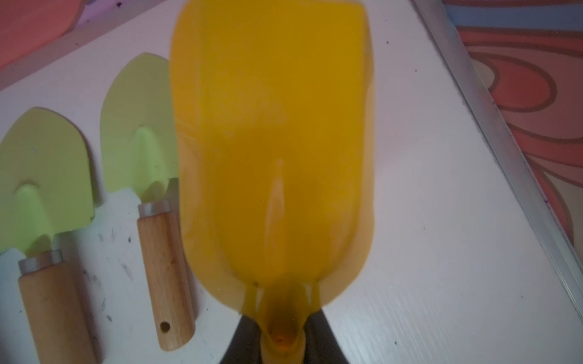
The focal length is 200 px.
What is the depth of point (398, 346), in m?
0.143
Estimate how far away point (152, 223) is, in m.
0.126
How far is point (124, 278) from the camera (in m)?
0.148
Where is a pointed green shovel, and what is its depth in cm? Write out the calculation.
Pixel: (138, 138)
Opposite edges: (130, 61), (157, 335)
Apparent size = sqrt((157 - 130)^2 + (335 - 61)^2) = 275 px
Physical size ≈ 17.8 cm
Distance = focal length * physical size / apparent size = 200 * 17.8 / 275 = 12.9 cm
